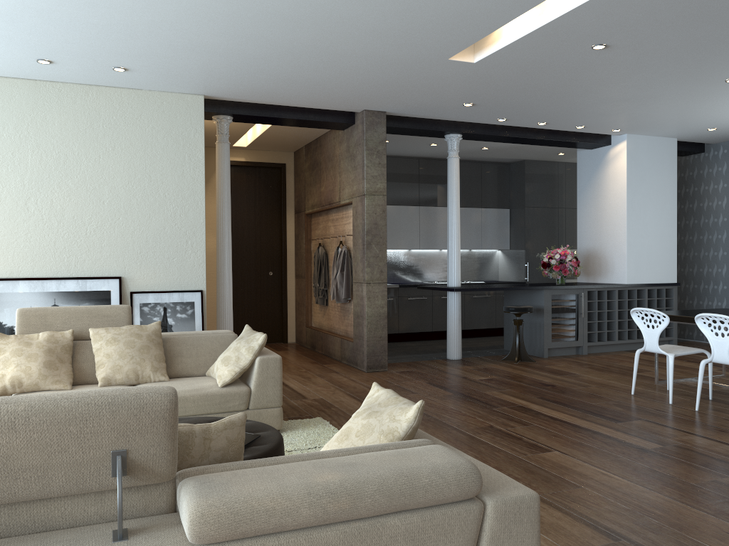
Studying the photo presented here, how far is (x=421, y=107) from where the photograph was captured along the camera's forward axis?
7091 millimetres

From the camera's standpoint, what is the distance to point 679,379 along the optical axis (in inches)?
257

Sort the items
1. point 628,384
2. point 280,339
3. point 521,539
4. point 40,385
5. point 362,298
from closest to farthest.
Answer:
1. point 521,539
2. point 40,385
3. point 628,384
4. point 362,298
5. point 280,339

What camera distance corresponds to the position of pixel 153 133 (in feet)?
20.7

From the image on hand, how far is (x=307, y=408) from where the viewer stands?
5459mm

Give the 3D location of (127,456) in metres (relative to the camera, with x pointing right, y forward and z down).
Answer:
(-0.59, 1.58, 0.46)

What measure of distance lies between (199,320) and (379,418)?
4474 millimetres

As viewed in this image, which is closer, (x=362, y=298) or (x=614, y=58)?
(x=614, y=58)

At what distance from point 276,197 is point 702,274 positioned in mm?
6647

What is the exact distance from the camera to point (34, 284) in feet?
19.4

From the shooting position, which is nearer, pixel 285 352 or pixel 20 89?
pixel 20 89

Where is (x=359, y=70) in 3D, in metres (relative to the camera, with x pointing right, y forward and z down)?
(-0.04, 5.71, -1.83)

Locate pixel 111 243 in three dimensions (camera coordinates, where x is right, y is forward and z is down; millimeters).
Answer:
(-2477, 6180, -289)

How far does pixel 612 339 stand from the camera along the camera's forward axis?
8720mm

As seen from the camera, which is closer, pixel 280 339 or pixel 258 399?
pixel 258 399

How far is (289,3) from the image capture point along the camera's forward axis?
4.22 m

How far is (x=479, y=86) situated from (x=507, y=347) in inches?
161

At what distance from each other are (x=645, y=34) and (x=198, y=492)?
480 cm

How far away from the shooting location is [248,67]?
18.4 ft

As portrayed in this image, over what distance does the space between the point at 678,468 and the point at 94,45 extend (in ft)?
17.0

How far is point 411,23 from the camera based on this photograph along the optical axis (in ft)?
15.0

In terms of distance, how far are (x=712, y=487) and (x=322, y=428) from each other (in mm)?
2562

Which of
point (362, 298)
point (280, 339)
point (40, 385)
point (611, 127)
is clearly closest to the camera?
point (40, 385)
